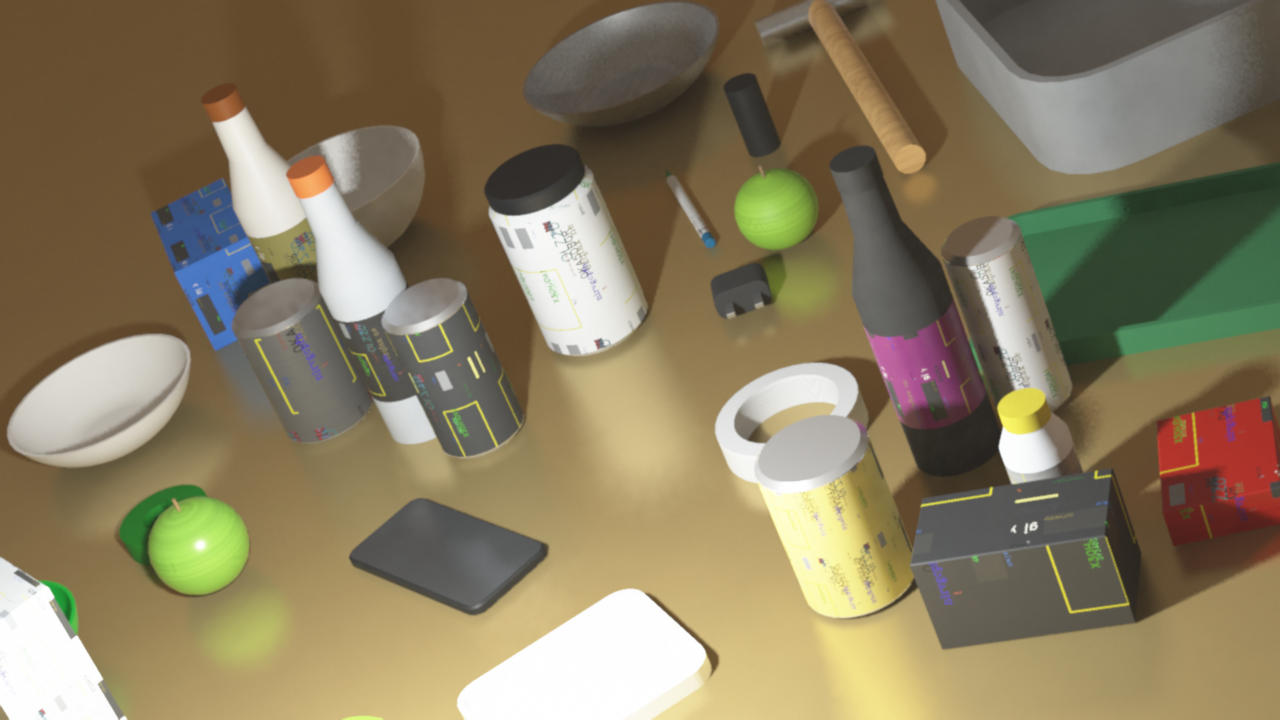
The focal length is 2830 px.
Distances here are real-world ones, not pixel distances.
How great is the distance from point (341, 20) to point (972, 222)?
1159 millimetres

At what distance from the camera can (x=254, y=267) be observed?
233.3 cm

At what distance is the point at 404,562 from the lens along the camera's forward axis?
6.490 feet

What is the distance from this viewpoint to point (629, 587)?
187.4 cm

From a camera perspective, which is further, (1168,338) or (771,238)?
(771,238)

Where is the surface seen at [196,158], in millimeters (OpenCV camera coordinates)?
(-422, -192, 2690)

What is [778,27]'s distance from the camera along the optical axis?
2.436m

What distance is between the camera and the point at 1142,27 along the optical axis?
2242 millimetres

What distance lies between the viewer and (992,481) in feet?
5.998

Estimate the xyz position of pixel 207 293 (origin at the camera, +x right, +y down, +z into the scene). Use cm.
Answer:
(-35.6, -5.5, 233.0)

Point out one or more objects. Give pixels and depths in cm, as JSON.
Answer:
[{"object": "bottle", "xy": [359, 295], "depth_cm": 204.9}, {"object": "phone", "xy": [448, 556], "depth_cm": 196.5}]

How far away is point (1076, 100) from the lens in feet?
6.760

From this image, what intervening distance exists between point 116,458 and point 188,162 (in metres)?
0.514

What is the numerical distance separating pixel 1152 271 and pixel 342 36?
110.2 centimetres

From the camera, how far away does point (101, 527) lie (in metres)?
2.183

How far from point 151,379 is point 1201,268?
0.881 m

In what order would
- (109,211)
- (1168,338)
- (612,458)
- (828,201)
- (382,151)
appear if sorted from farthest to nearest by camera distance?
1. (109,211)
2. (382,151)
3. (828,201)
4. (612,458)
5. (1168,338)

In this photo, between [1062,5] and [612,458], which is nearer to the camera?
[612,458]
